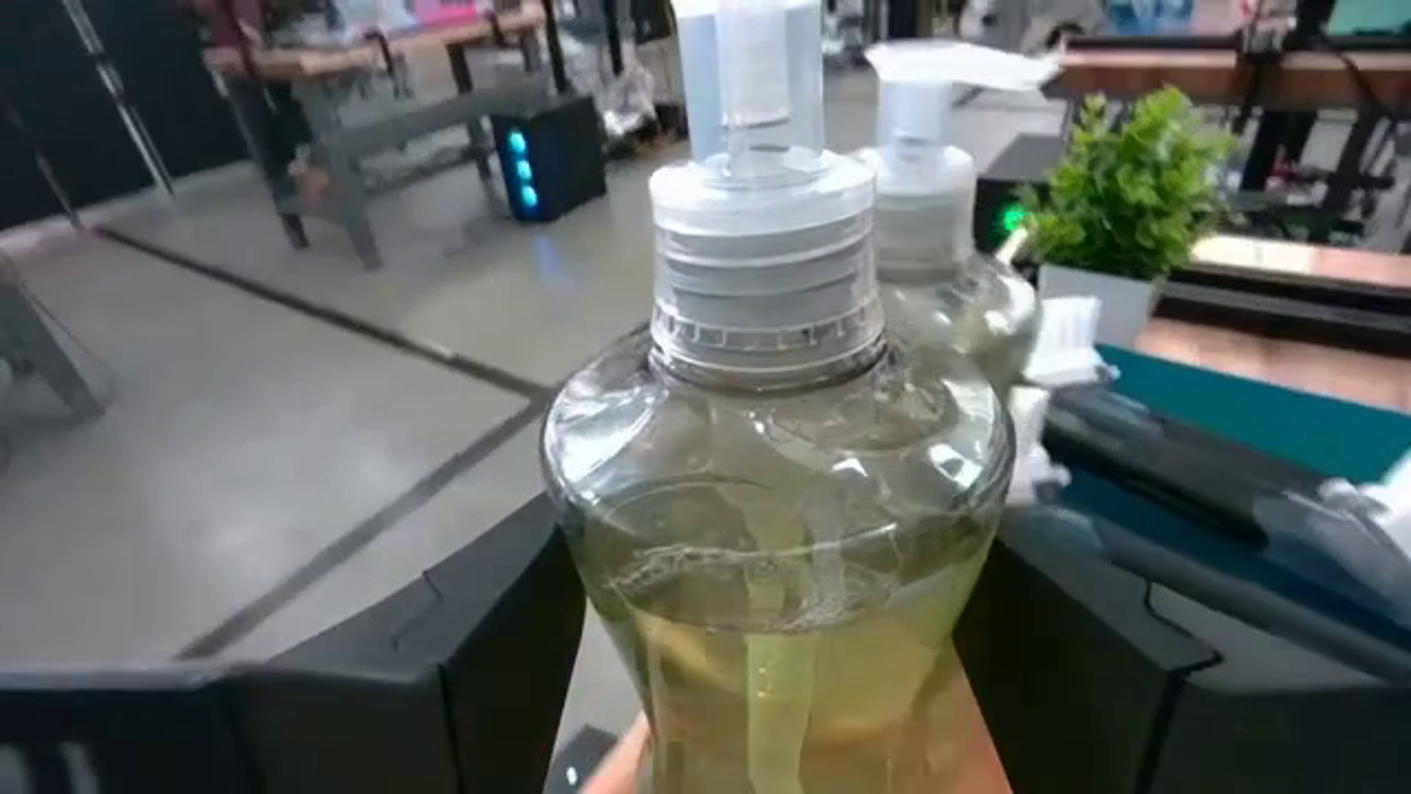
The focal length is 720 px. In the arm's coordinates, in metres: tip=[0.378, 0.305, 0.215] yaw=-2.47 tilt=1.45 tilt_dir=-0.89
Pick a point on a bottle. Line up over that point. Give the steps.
Bottle: pixel (781, 464)
Where the gripper would land: (776, 527)
Gap right in the image ≈ 0.001 m
Gap up in the image ≈ -0.020 m, ignoring height (the point only appears above the landing spot because of the viewpoint)
Image right, in the arm's axes = (cos(yaw), sin(yaw)) = (cos(-2.47), sin(-2.47)) = (-0.783, -0.622)
Image up, in the arm's axes = (-sin(yaw), cos(yaw)) = (0.622, -0.783)
Move = gap right · image right + gap up · image up = 0.001 · (-0.783, -0.622) + (-0.020) · (0.622, -0.783) = (-0.013, 0.015) m
New position = tip + move = (0.378, 0.305) + (-0.013, 0.015) = (0.365, 0.320) m
Length of the move = √((-0.013)² + 0.015²) = 0.01985 m
Lined up before moving (within 0.02 m)? 0.01985 < 0.02, so yes
